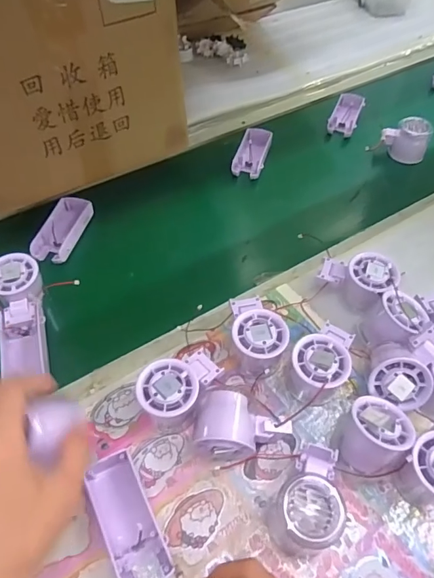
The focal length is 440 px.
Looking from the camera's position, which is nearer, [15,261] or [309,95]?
[15,261]

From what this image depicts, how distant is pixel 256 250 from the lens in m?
0.84

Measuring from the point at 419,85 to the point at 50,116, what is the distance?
74.4cm

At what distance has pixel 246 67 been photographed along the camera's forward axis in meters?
0.90

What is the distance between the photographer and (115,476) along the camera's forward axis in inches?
15.76

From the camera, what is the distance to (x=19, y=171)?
22.91 inches

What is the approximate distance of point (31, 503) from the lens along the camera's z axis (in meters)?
0.27

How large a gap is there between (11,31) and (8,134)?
0.12 m

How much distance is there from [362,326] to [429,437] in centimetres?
14.5

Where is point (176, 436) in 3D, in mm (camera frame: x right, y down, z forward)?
(-41, 149, 442)

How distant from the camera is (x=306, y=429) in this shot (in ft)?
1.50

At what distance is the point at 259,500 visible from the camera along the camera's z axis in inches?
16.14

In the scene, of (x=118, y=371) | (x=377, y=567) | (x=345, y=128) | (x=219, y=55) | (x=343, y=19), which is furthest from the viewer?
(x=343, y=19)

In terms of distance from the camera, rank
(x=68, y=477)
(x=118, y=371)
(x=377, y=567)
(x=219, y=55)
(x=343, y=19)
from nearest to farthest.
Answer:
(x=68, y=477) → (x=377, y=567) → (x=118, y=371) → (x=219, y=55) → (x=343, y=19)

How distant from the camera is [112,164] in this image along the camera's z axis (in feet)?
2.11

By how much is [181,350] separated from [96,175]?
312 millimetres

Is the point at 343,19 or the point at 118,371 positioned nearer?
the point at 118,371

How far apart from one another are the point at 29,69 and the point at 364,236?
1.585 ft

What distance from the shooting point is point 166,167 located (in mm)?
765

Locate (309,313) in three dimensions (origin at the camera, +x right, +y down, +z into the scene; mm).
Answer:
(110, 29, 525)

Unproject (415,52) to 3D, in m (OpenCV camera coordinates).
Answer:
(0.430, -0.514, 0.953)

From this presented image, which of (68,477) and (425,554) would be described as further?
(425,554)

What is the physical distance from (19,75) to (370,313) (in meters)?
0.48
